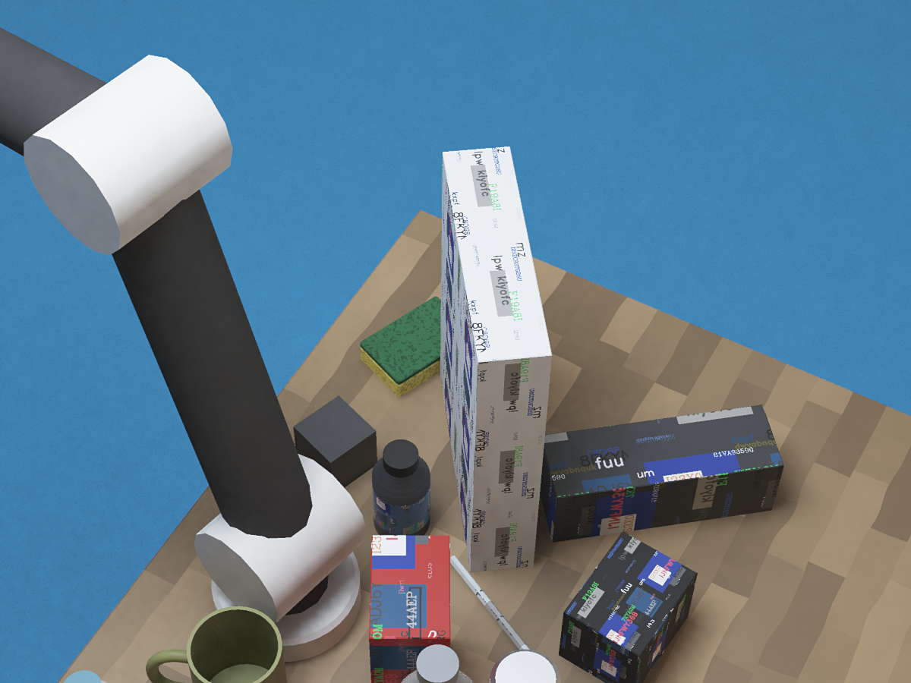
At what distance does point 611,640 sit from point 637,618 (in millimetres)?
29

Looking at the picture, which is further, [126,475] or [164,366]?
[126,475]

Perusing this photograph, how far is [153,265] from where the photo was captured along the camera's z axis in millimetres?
1242

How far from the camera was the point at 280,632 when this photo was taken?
1.483 meters

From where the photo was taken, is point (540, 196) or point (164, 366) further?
point (540, 196)

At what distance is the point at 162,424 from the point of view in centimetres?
255.5

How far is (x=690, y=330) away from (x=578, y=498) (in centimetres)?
27.2

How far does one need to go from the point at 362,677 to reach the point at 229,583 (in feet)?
0.453

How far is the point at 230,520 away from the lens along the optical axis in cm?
141.5

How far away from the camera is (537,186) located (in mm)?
2848

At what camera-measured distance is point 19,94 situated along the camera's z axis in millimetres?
1235

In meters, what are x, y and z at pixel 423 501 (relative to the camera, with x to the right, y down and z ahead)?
(-0.027, 0.135, 1.541)

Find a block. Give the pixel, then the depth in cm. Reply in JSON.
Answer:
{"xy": [338, 441], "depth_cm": 158.2}

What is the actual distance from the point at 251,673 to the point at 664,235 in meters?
1.449

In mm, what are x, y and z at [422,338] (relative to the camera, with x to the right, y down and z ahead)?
(-31, -3, 1686)

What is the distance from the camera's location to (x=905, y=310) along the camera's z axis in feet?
8.861

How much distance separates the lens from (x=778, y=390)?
1.687 metres

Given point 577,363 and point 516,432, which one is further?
point 577,363
